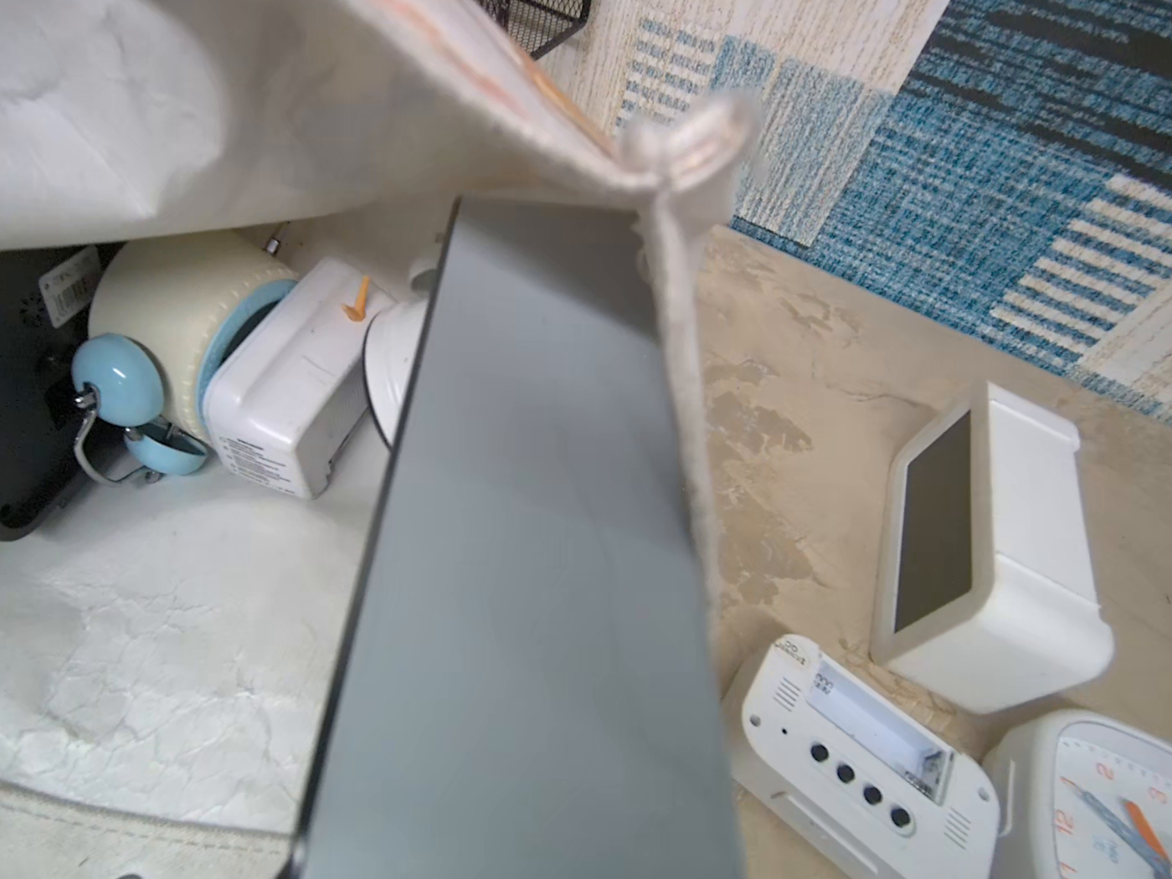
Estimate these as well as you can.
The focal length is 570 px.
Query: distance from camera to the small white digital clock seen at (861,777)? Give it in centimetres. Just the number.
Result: 20.3
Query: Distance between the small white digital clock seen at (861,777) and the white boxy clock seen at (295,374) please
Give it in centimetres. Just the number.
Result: 25.6
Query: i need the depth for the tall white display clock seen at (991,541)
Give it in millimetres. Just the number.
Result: 221
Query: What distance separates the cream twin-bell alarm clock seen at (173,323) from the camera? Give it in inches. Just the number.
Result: 8.6
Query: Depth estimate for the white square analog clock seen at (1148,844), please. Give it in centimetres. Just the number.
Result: 19.7
